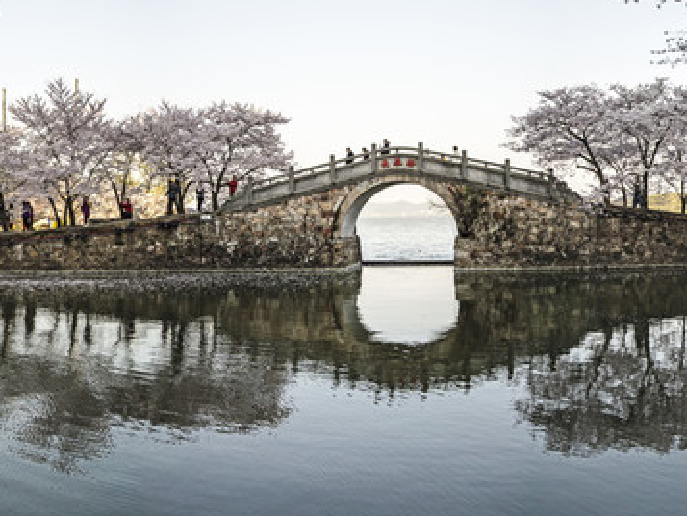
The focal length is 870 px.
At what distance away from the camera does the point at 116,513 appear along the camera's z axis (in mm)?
6405

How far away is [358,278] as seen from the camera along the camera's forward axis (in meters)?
34.7

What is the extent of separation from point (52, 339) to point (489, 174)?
84.4ft

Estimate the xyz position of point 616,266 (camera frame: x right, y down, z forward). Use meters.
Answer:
(10.82, 0.36, 39.20)

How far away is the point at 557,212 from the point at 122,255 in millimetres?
18045

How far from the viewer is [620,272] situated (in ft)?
123

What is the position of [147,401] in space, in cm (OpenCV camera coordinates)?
(-240, 177, 1040)

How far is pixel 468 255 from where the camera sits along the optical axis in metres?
38.3

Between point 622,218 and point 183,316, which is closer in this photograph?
point 183,316

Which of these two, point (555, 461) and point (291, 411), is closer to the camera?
point (555, 461)

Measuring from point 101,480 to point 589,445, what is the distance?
492cm

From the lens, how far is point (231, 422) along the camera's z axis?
9.58 m

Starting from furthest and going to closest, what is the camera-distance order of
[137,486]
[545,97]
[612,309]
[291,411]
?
1. [545,97]
2. [612,309]
3. [291,411]
4. [137,486]

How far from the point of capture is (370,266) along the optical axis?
144ft

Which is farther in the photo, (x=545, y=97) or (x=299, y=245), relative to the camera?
(x=545, y=97)

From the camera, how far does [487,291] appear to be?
2841 centimetres

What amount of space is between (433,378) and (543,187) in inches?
1076

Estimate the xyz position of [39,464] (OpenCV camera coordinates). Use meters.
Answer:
(-2.74, 1.90, 7.50)

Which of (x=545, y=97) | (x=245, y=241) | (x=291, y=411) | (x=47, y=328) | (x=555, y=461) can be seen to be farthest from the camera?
(x=545, y=97)

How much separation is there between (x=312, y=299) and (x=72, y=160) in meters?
19.7

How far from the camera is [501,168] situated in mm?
38170

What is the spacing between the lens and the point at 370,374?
12995 mm

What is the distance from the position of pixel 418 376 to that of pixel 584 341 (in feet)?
16.6
